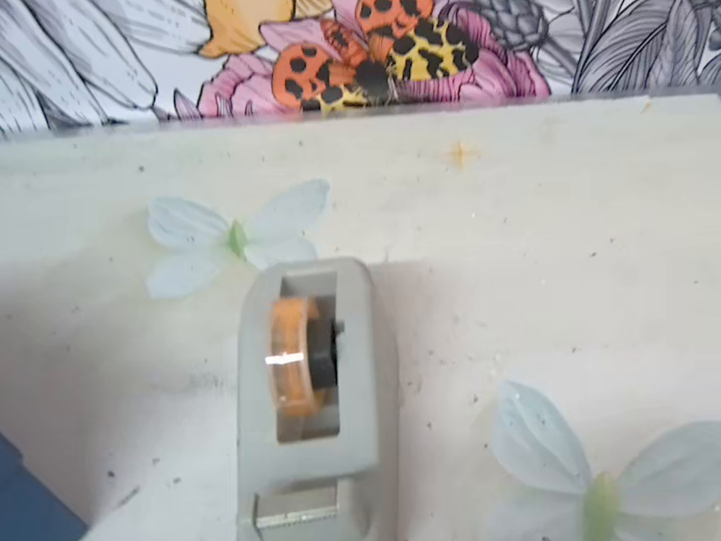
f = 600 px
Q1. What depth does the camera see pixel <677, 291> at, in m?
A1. 0.287 m from the camera.

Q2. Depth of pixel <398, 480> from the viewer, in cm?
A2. Close to 24.5 cm.

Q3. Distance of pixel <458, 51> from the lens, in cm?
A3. I'd say 45.2 cm.

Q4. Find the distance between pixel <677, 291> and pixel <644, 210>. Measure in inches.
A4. Roughly 2.5 in in a straight line.

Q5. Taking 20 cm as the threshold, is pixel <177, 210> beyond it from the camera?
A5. Yes

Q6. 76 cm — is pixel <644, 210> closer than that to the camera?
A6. Yes

